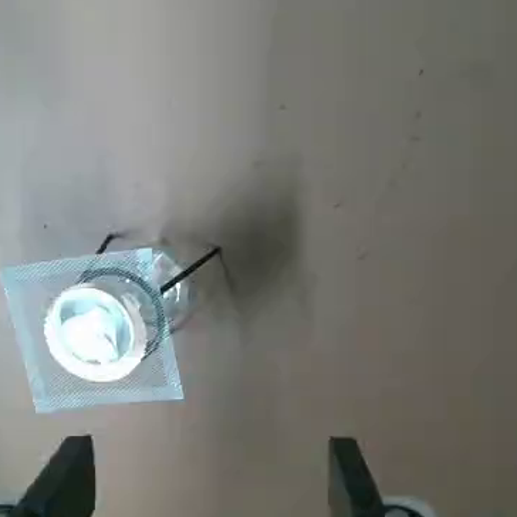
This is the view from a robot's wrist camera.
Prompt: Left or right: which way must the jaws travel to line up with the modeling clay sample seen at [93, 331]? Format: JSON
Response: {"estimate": "left"}

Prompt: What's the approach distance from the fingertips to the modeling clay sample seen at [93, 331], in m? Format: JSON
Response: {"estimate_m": 0.276}

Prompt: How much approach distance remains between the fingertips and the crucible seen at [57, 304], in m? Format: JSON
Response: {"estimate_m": 0.275}

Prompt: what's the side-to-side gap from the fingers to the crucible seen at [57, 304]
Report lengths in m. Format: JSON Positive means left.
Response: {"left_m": 0.139}

